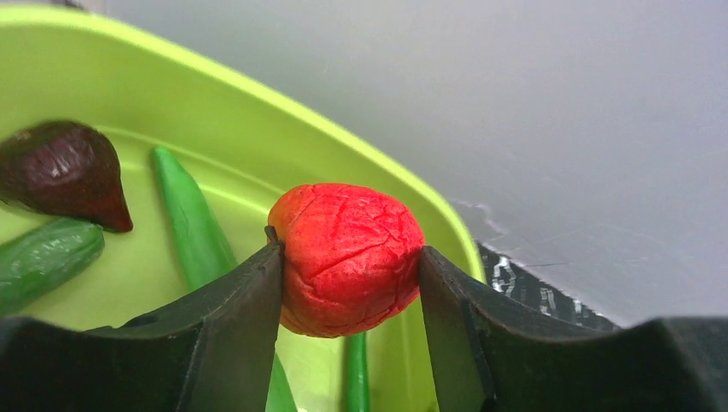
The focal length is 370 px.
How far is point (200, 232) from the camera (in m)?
0.209
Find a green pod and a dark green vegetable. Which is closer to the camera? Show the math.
Green pod: at (192, 215), depth ≈ 21.0 cm
Dark green vegetable: at (44, 257), depth ≈ 16.3 cm
Compare the depths: 16.3 < 21.0
Answer: dark green vegetable
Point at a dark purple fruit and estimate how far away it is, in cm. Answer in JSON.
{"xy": [65, 171], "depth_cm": 16.3}
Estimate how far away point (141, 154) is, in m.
0.214
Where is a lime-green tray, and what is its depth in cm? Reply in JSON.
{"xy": [257, 104], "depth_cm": 19.0}
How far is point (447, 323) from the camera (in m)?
0.101
